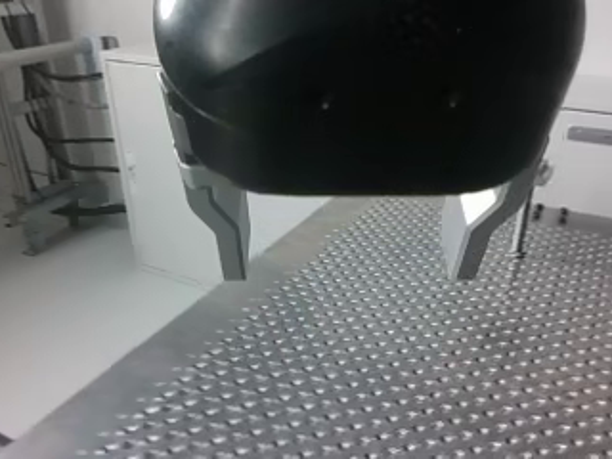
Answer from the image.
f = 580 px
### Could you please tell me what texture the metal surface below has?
Rows of small raised bumps

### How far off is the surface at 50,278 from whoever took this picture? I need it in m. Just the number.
2.00

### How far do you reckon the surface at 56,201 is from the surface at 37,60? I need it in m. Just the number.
0.50

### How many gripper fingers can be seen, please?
Two

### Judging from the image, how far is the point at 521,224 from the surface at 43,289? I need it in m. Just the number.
1.71

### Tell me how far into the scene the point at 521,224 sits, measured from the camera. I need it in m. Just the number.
0.63

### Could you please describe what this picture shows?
A black robot gripper with two grey fingers is held over a bumpy metal surface in a room with white cabinets and a pale floor.

